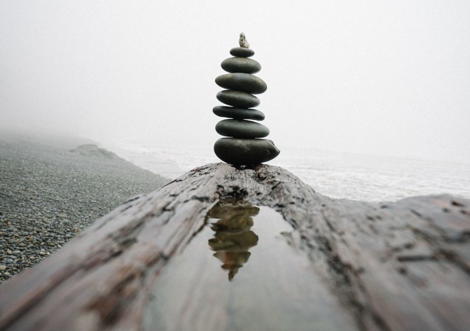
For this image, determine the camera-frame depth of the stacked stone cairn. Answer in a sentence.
The distance from the camera to the stacked stone cairn comes out to 505 mm.

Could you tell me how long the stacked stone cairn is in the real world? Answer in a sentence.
Taking its longest dimension, the stacked stone cairn measures about 205 mm.

